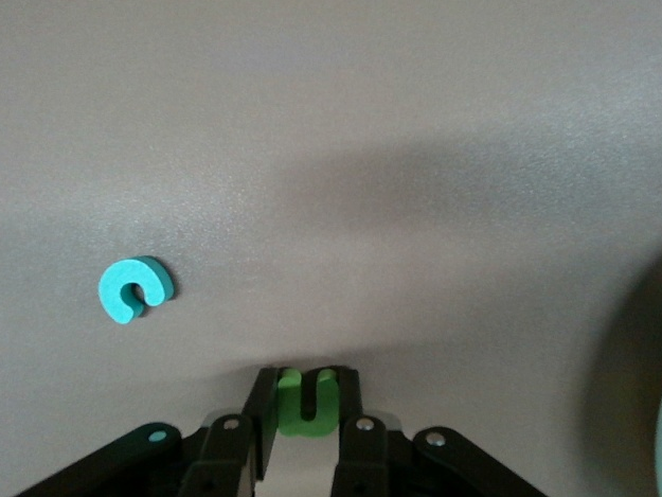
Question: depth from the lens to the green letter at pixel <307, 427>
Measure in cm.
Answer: 14.7 cm

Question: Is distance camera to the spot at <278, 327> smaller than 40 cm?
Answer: yes

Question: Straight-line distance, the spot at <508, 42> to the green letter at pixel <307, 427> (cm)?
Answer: 15.5 cm

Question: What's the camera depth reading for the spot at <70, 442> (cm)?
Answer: 16.6 cm

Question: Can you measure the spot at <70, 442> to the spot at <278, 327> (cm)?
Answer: 9.8 cm

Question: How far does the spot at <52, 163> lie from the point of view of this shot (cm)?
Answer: 15.4 cm

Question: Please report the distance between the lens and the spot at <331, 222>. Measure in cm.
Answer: 15.4 cm

